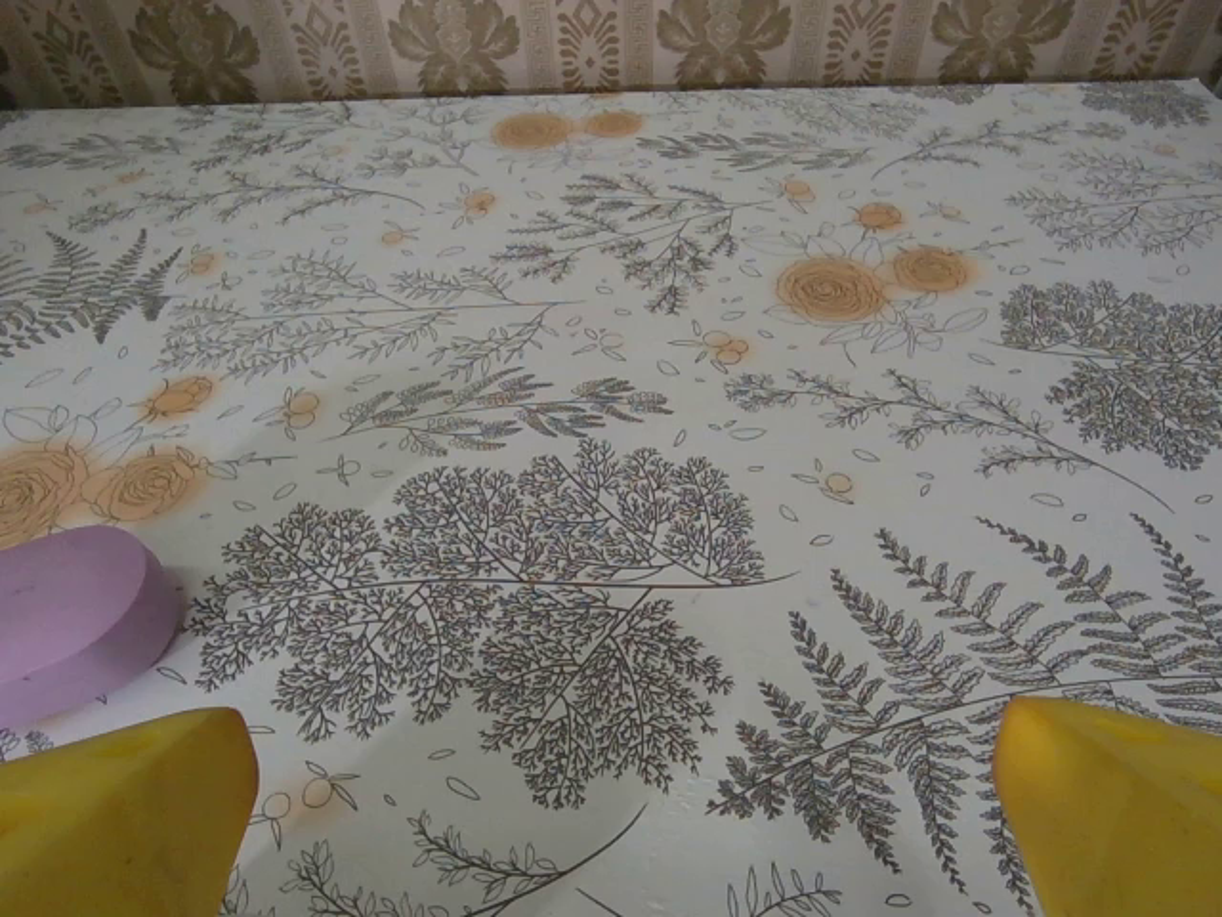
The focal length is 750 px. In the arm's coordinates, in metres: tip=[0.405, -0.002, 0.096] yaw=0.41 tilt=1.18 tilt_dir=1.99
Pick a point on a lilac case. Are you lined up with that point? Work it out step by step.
Lilac case: at (86, 593)
Spot straight below the gripper: (639, 896)
Error right in the picture ≈ -0.128 m
Error up in the picture ≈ 0.059 m
Picture right, in the arm's axes = (cos(yaw), sin(yaw)) = (cos(0.41), sin(0.41)) = (0.917, 0.399)
Picture up, in the arm's axes = (-sin(yaw), cos(yaw)) = (-0.399, 0.917)
Move = error right · picture right + error up · picture up = -0.128 · (0.917, 0.399) + 0.059 · (-0.399, 0.917) = (-0.141, 0.003) m
Target = tip + move = (0.405, -0.002) + (-0.141, 0.003) = (0.264, 0.001) m
Distance to move = √((-0.141)² + 0.003²) = 0.141 m
Lined up (within 0.02 m)? 0.141 ≥ 0.02, so no
